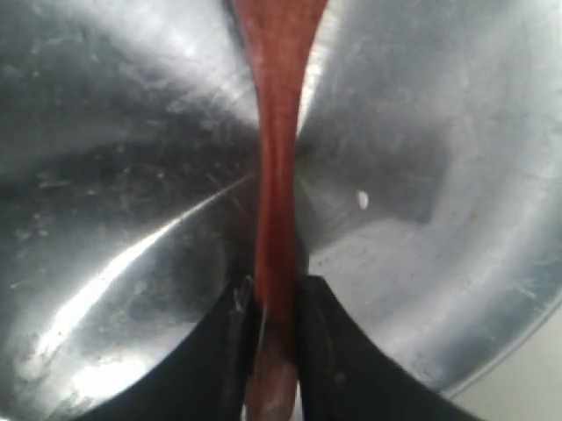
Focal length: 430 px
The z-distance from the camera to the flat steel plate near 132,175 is 106mm.
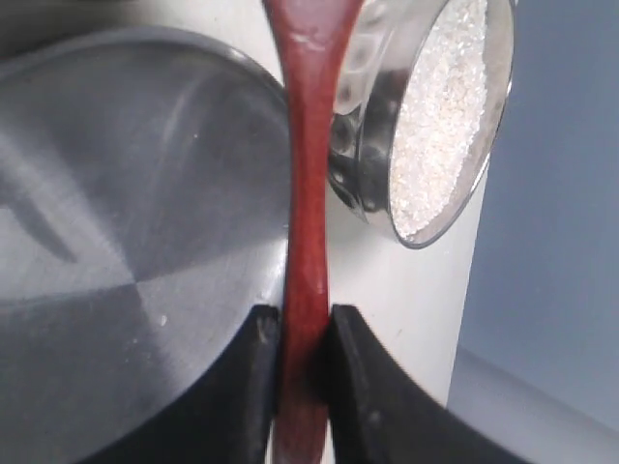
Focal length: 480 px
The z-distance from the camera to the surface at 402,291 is 439mm.
